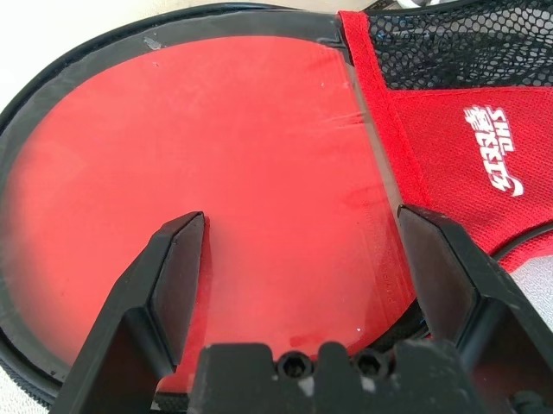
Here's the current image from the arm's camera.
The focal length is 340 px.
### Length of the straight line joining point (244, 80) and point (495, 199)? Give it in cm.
12.0 cm

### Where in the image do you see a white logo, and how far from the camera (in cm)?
(494, 152), 13.8 cm

